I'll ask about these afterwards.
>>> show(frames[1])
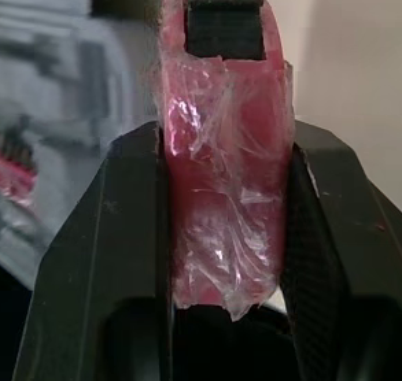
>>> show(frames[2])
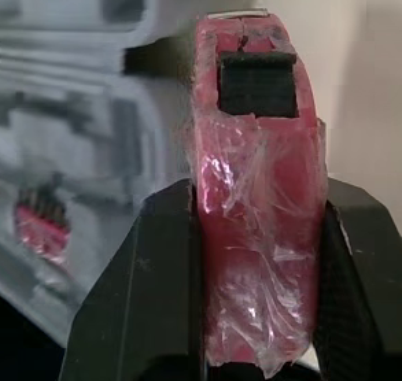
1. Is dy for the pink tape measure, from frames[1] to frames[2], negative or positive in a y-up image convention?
negative
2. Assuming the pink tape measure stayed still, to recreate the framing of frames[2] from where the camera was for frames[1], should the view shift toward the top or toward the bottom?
toward the top
